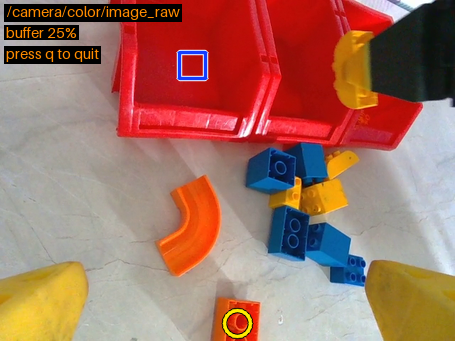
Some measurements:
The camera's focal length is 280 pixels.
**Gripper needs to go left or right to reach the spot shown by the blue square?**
left

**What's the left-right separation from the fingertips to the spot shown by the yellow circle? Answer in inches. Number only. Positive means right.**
+0.4

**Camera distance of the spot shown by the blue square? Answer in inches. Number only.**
11.8

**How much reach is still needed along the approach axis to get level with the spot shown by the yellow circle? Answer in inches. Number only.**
3.3

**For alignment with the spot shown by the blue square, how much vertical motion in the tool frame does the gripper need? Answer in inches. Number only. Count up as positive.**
+1.7

